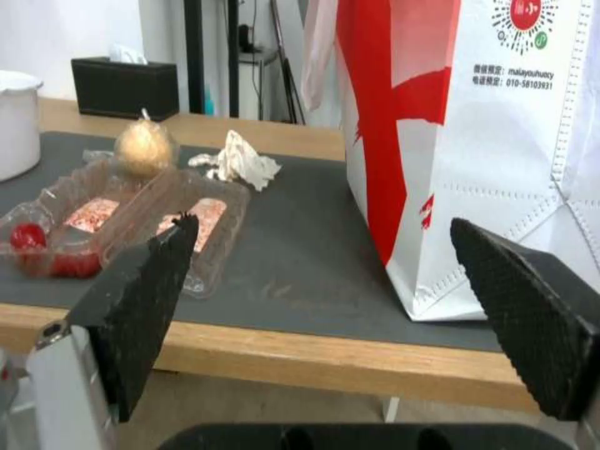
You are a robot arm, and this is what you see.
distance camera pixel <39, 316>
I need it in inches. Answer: 10.0 in.
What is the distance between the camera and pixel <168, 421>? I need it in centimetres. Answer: 104.6 cm.
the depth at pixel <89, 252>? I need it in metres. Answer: 0.287 m.
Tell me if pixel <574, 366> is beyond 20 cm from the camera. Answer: No.
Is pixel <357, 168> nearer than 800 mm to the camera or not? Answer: Yes.
